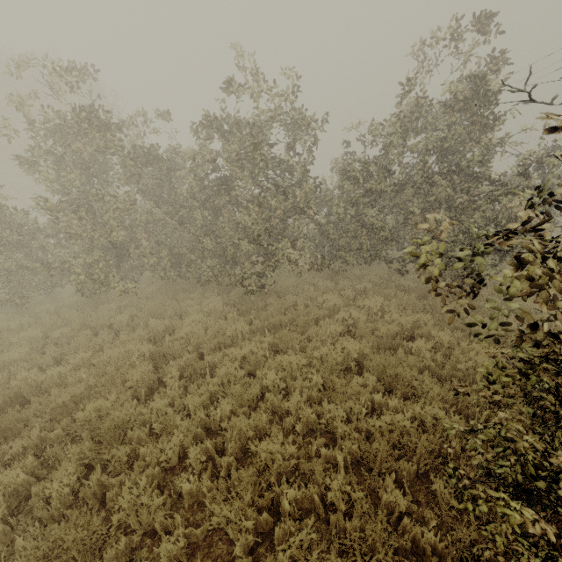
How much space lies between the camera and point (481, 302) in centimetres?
814

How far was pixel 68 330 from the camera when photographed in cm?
809

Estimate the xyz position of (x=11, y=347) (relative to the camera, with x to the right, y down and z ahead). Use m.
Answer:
(-7.51, 1.85, 7.84)

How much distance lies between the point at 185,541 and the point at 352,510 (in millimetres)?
2056

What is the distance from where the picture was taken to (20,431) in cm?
536

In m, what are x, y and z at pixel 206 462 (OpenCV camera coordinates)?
(-1.19, 2.90, 4.50)

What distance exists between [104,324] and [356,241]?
8.50 m

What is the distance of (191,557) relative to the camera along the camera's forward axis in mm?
3354

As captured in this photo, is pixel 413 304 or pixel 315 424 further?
pixel 413 304

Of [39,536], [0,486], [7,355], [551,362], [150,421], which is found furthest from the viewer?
[7,355]

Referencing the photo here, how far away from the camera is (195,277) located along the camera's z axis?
436 inches

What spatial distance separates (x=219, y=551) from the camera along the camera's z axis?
3.39 meters

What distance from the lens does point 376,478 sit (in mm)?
3902

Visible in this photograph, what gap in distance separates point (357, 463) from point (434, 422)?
1338 millimetres

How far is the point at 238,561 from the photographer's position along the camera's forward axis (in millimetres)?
3086

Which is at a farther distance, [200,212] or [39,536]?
[200,212]

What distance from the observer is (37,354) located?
7.62 meters

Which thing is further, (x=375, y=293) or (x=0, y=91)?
(x=0, y=91)

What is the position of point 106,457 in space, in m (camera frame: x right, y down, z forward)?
(-2.70, 2.75, 4.36)

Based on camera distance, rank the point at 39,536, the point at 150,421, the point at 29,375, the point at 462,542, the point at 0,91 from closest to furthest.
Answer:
the point at 462,542, the point at 39,536, the point at 150,421, the point at 29,375, the point at 0,91

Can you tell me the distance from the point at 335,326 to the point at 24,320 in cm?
990

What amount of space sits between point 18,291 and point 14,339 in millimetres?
3396

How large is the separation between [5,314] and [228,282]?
8422mm
